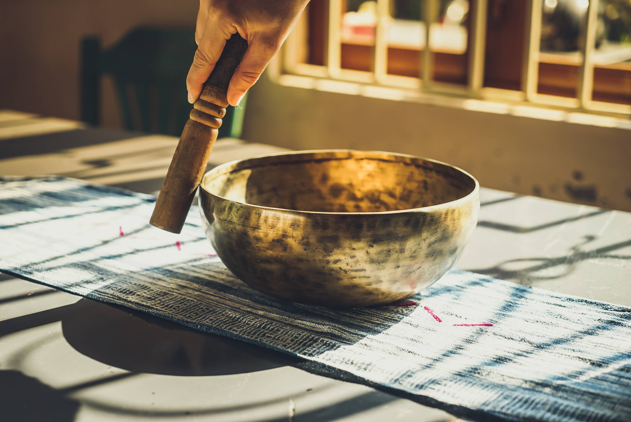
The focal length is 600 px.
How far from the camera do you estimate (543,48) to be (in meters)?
2.09

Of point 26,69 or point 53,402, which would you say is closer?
point 53,402

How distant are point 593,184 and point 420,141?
2.08ft

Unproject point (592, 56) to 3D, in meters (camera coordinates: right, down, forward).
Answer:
(0.91, -0.51, 1.96)

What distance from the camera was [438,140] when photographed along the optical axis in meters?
2.23

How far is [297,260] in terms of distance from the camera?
51 centimetres

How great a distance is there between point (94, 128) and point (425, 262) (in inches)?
48.9

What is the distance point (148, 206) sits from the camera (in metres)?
0.91

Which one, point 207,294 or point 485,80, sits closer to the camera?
point 207,294

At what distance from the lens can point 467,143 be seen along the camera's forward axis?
2156mm

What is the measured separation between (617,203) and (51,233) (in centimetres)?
171

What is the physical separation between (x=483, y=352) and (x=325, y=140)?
210 cm

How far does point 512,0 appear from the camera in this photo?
2.10 metres

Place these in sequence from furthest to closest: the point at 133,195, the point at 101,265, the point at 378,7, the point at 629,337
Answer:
the point at 378,7 → the point at 133,195 → the point at 101,265 → the point at 629,337

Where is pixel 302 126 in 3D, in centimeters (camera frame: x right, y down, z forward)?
(-6, -36, 258)

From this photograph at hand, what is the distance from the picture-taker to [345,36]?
8.42 feet

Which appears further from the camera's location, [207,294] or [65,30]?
[65,30]

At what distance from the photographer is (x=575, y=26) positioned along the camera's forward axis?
2.02 metres

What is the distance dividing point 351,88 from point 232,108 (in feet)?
2.00

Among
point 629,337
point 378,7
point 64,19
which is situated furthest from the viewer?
point 64,19

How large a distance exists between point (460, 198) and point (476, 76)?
1672 mm

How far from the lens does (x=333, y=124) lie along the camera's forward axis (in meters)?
2.49

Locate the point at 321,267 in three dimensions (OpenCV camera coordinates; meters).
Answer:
(0.01, 0.05, 0.50)
